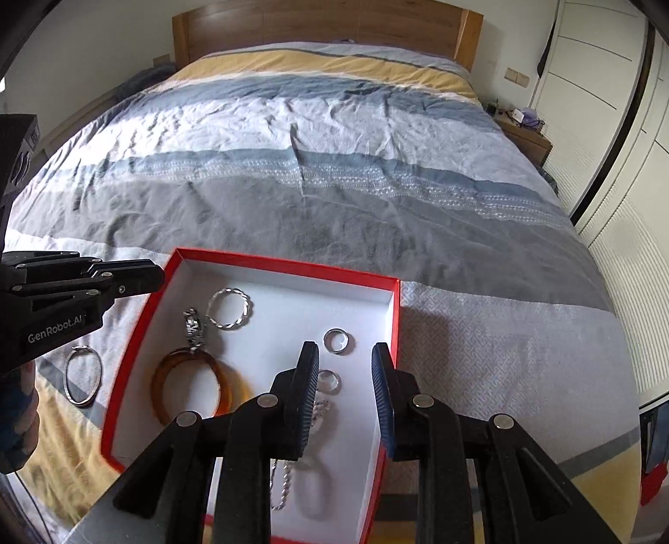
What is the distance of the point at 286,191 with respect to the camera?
1.098 ft

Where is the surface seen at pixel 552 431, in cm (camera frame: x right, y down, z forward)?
(20.0, 14.6, 15.1)

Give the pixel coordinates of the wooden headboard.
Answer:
(321, 24)

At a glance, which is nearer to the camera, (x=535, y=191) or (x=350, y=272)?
(x=350, y=272)

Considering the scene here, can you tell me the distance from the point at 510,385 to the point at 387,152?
0.395m

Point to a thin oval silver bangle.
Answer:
(82, 374)

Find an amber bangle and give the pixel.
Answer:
(161, 376)

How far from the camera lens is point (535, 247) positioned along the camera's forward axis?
29.7 cm

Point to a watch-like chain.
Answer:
[194, 326]

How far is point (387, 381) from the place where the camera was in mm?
83

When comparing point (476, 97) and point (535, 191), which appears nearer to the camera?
point (535, 191)

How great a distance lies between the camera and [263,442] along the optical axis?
5.9 centimetres

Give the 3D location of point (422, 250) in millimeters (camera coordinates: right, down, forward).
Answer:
(93, -24, 273)

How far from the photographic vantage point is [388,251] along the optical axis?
270 millimetres

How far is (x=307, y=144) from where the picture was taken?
1.406 ft

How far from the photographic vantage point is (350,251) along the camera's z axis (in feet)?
0.880

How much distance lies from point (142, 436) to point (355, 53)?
1.391 m

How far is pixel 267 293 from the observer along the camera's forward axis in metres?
0.234

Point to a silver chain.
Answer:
(286, 485)

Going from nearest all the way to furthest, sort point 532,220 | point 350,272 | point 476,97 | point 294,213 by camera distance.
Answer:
point 350,272 → point 294,213 → point 532,220 → point 476,97

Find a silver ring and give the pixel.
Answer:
[337,341]

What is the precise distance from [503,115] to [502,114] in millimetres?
16

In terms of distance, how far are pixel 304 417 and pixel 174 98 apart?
3.773 ft
